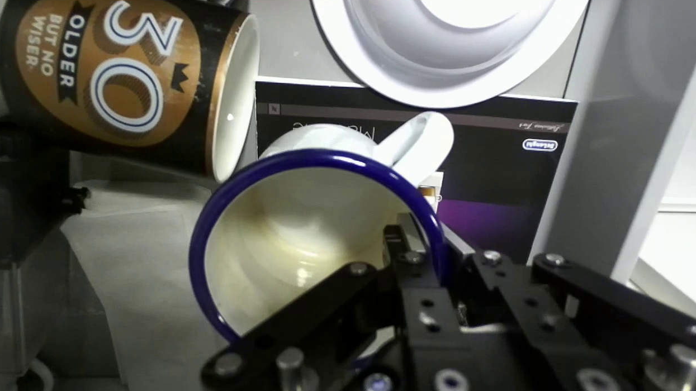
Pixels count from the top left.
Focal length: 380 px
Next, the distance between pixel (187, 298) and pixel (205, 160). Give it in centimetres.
16.1 cm.
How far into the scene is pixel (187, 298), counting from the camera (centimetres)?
29.2 cm.
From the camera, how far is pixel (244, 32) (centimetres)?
19.4 cm.
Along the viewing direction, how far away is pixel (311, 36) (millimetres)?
232 mm.
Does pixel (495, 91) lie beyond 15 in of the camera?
No.
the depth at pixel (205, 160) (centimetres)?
17.6 cm.
